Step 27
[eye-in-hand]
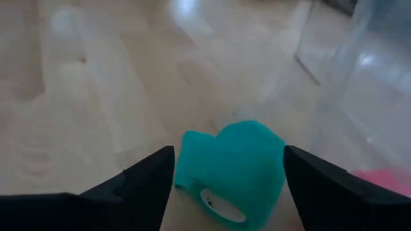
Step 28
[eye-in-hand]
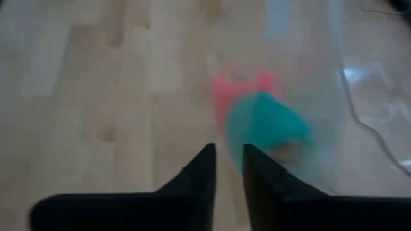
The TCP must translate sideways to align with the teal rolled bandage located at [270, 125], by 0.07 metres to the right.
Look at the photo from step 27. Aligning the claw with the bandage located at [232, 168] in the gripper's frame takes 0.00 metres to the right and 0.02 metres down.
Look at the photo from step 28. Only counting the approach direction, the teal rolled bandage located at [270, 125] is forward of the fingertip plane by 0.15 metres.
